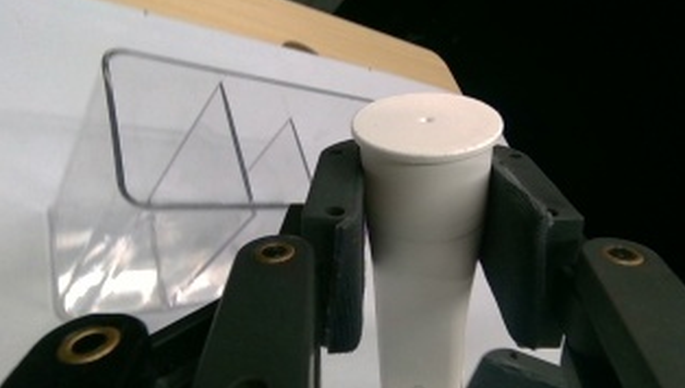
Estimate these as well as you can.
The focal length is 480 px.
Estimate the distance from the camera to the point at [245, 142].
approx. 22.3 cm
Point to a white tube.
[422, 245]
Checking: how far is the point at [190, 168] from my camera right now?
approx. 22.5 cm
